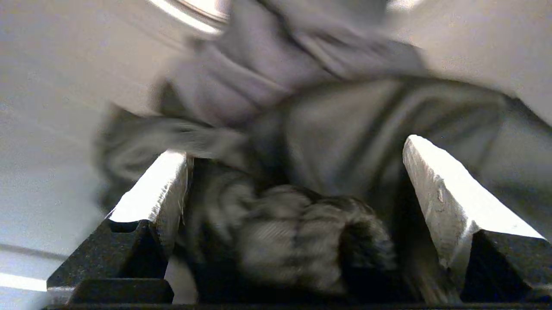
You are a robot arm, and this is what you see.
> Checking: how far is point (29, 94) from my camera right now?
28.5 cm from the camera.
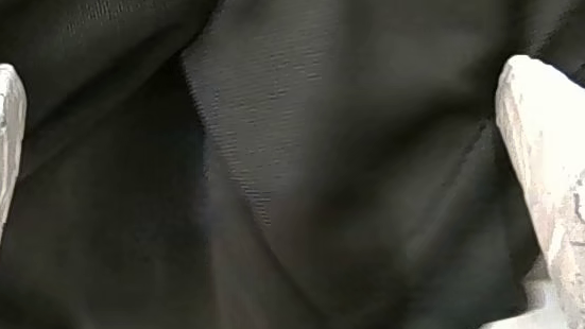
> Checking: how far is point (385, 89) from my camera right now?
11.4 cm from the camera.
